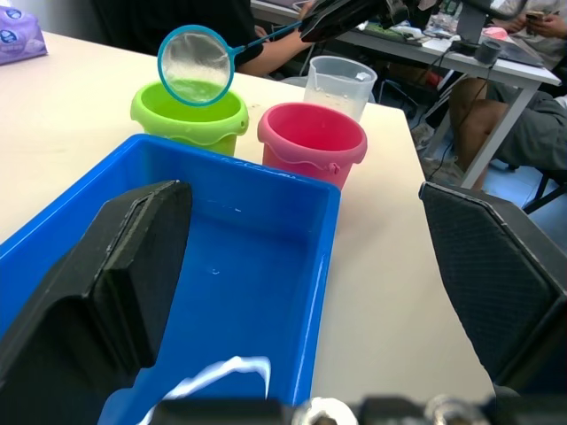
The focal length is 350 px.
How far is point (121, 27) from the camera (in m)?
0.927
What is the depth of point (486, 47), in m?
0.958
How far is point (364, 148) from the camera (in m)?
0.343
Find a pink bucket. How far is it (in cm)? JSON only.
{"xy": [317, 133], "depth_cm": 39.5}
